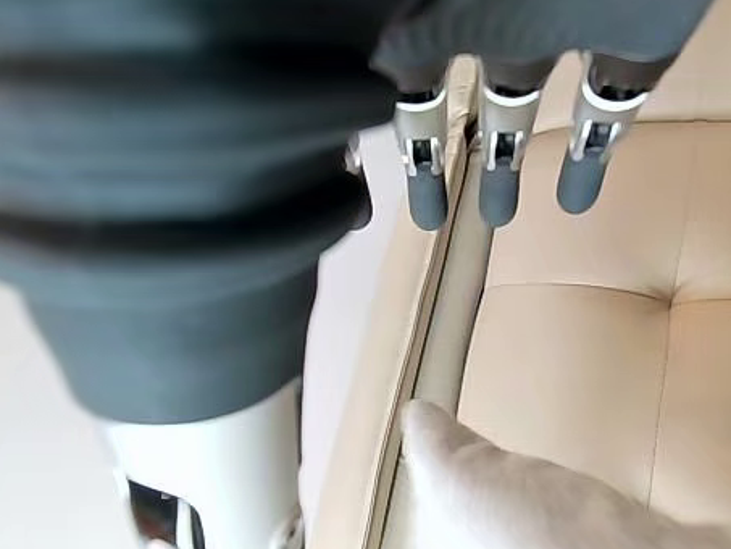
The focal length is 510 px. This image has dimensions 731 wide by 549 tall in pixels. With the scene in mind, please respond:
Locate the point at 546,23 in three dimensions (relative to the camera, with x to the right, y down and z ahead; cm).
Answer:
(2.4, -3.3, 7.0)

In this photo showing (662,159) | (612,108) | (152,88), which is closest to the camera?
(152,88)

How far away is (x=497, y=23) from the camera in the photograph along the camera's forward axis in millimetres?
71

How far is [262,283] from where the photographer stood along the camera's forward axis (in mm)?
58

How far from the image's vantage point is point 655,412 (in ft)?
1.49

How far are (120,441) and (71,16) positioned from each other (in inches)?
1.94

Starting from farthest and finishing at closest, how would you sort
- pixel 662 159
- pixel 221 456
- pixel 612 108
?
pixel 662 159 > pixel 612 108 > pixel 221 456

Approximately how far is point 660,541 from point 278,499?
2.30 inches

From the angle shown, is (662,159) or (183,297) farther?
(662,159)

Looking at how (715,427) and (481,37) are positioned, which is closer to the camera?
(481,37)

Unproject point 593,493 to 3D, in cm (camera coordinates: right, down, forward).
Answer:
(3.8, 3.6, 8.0)

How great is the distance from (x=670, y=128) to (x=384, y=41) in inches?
24.59

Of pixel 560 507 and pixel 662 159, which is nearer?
pixel 560 507

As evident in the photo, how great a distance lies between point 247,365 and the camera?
0.07 meters

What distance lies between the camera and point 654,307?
499mm

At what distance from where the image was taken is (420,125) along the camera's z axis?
13.9 centimetres

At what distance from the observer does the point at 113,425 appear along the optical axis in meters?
0.07

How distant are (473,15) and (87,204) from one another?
5.2cm

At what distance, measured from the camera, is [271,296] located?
0.06m

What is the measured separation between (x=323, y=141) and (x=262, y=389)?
34mm

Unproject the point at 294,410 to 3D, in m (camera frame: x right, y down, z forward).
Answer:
(-0.011, 0.022, 0.080)

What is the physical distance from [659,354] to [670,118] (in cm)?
27.7

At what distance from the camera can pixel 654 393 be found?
46.4 cm
